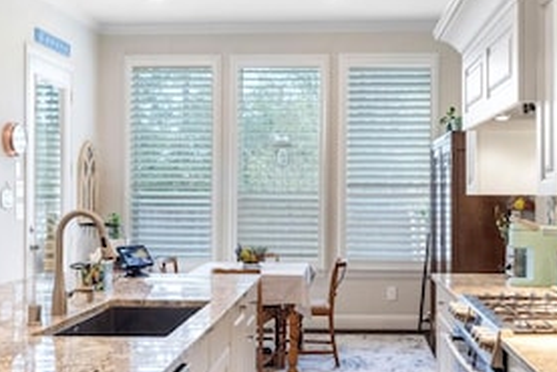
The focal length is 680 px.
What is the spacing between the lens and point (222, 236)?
698 centimetres

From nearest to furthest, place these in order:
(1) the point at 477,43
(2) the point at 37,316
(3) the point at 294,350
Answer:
(2) the point at 37,316 < (1) the point at 477,43 < (3) the point at 294,350

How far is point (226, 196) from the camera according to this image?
6.99 m

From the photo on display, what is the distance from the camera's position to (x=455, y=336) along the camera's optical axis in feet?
9.47

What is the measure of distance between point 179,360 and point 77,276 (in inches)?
73.8

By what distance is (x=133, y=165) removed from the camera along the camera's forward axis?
716 centimetres

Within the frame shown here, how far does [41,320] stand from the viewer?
244cm

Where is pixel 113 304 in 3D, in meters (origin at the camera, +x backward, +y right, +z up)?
(-2.89, -0.69, -0.50)

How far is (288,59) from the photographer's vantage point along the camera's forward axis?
22.8 feet

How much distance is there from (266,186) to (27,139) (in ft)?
7.68

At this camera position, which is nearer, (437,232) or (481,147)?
(481,147)

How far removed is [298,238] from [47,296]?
4.05 meters

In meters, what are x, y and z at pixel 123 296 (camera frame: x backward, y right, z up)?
(-3.00, -0.67, -0.48)

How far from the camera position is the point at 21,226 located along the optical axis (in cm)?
563

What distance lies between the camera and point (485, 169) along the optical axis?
3447mm

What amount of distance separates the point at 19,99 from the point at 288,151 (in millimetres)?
2592

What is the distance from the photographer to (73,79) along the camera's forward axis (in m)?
6.56

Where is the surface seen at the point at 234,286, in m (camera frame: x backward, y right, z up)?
(-3.41, -0.22, -0.50)

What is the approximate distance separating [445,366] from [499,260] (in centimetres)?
166

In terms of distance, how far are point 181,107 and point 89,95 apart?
0.92m

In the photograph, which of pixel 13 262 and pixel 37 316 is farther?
pixel 13 262

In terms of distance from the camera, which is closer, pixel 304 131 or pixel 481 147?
pixel 481 147

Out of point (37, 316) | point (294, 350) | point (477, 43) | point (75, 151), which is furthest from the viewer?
point (75, 151)
